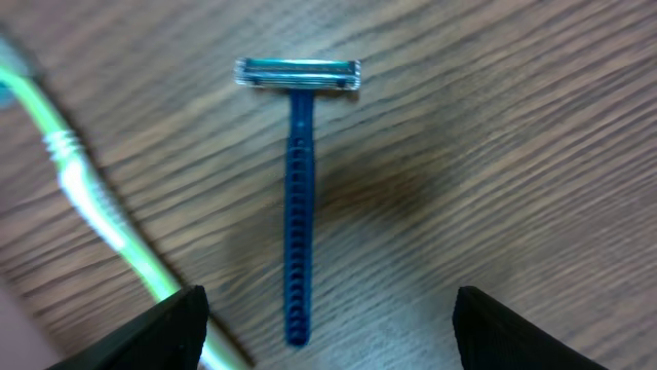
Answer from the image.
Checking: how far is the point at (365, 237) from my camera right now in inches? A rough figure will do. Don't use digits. six inches
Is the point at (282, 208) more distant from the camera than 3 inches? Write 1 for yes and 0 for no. 1
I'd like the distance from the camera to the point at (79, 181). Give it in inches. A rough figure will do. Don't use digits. five inches
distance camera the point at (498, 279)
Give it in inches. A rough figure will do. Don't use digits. six inches
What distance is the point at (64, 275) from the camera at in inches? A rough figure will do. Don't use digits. six inches
